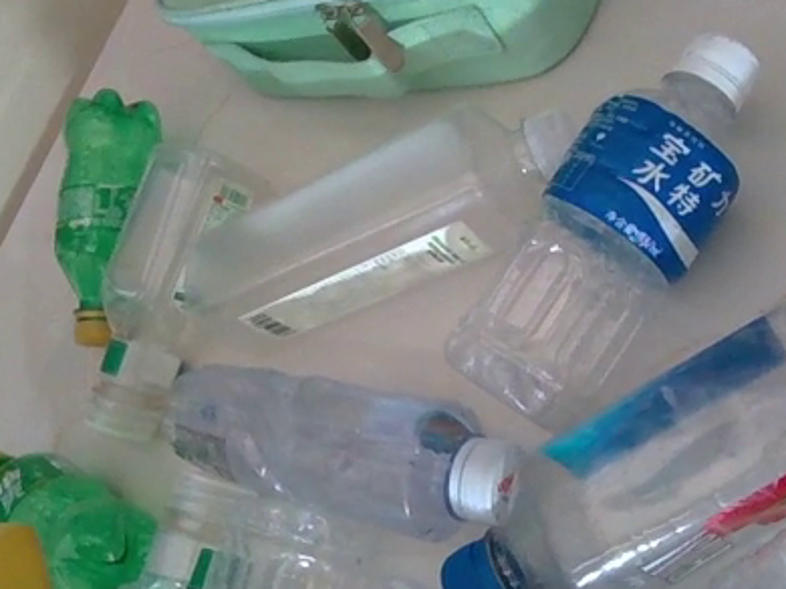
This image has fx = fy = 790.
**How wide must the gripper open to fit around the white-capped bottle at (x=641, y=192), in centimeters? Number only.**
5.8

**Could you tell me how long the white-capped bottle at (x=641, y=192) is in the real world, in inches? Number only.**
6.3

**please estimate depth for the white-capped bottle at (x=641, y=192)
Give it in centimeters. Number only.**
27.6

